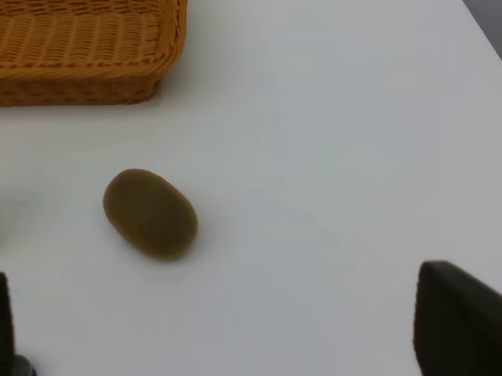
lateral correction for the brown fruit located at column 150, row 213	Left
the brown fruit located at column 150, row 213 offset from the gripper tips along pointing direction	28 cm
